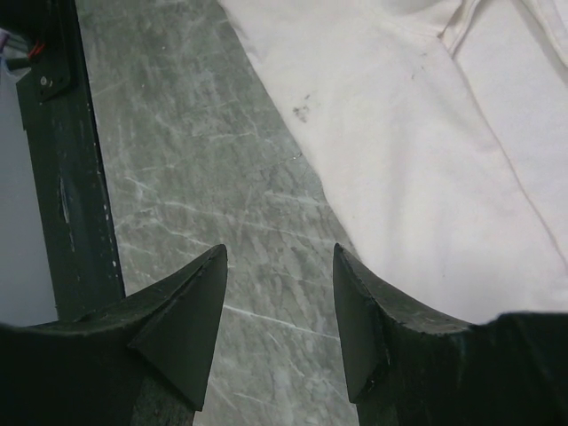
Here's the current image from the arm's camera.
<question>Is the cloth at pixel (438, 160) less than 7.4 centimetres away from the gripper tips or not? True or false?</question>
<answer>false</answer>
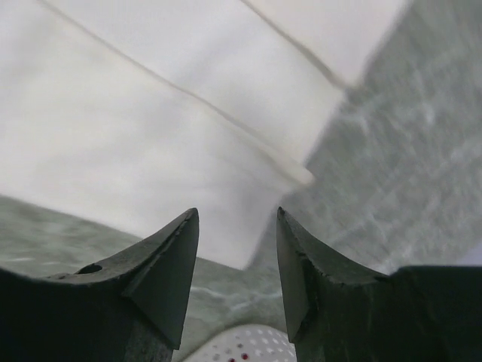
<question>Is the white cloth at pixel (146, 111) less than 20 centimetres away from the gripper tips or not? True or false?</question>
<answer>true</answer>
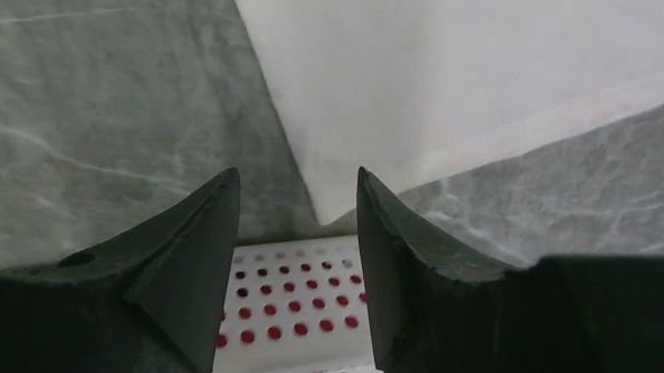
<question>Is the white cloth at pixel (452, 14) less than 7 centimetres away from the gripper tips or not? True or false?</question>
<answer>false</answer>
